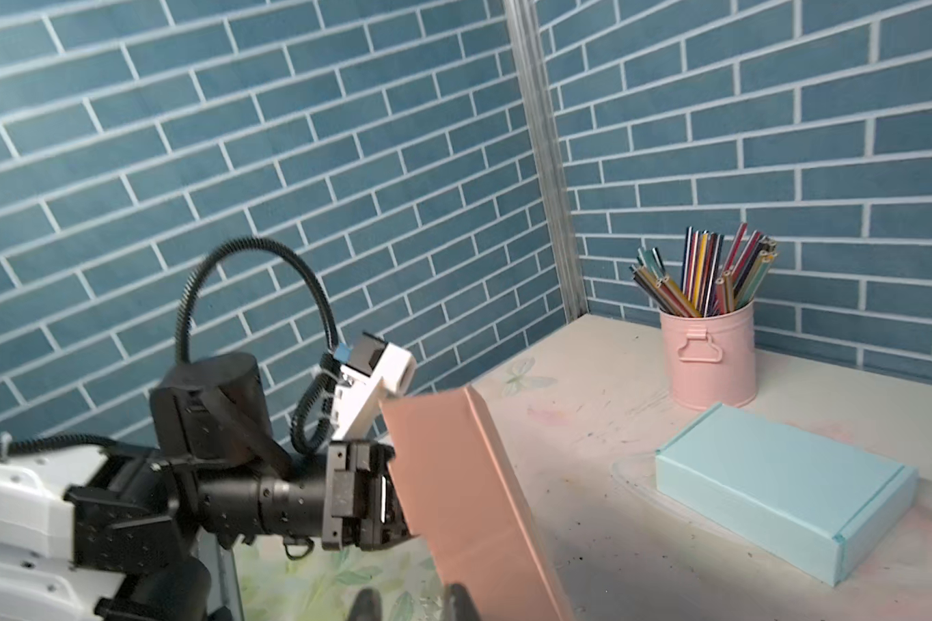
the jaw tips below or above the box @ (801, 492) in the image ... below
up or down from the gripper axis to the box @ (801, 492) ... down
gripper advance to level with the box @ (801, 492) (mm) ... 222
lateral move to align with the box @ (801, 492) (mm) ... right by 327
